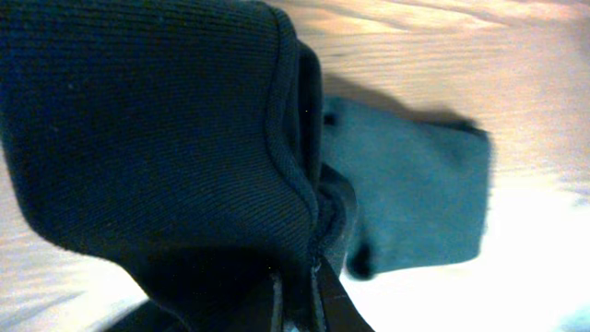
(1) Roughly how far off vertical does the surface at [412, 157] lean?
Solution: 85 deg.
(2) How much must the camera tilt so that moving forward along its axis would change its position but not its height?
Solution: 76 deg.
